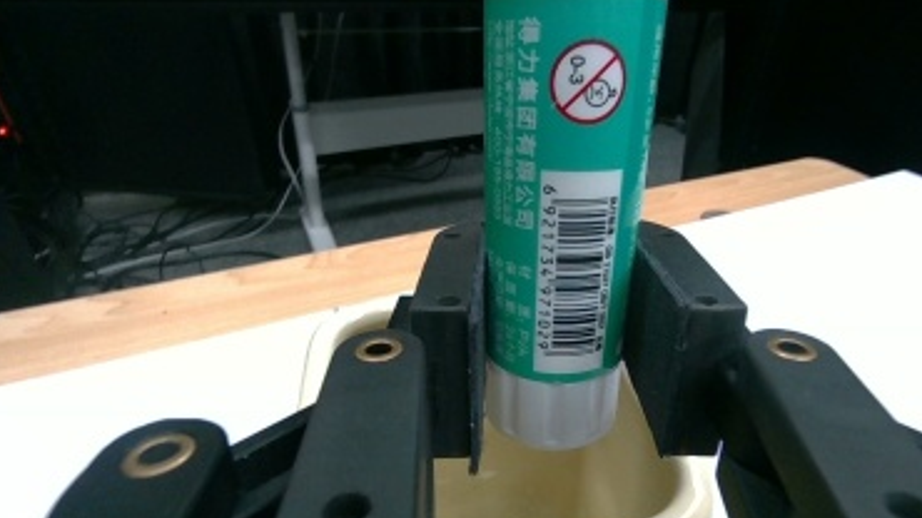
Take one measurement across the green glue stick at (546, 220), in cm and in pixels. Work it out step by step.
Actual size ~ 2.4 cm
Endpoints: (487, 220), (636, 220)
Size in the image = 636 - 487 = 149 px
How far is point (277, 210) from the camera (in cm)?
166.0
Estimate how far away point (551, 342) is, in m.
0.094
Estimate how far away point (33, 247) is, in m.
1.261
